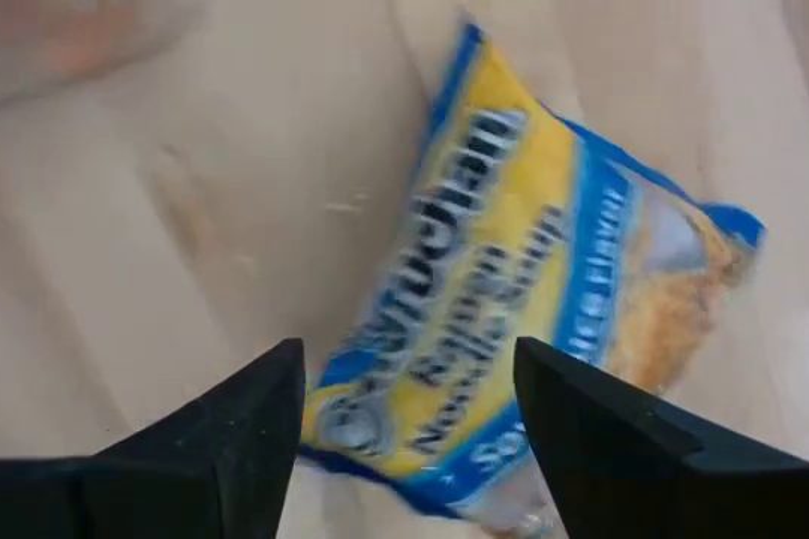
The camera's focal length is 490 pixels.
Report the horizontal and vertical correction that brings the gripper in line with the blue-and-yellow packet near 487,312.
Move 2.0 centimetres right and 0.2 centimetres up.
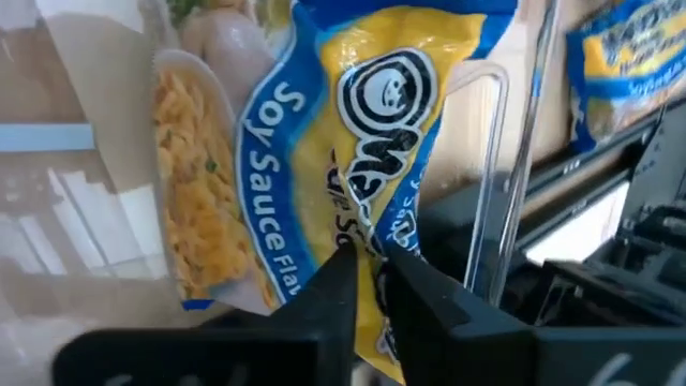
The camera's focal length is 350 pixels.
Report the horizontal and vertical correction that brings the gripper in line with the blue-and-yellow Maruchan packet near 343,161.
Move 1.0 centimetres left and 3.3 centimetres up.
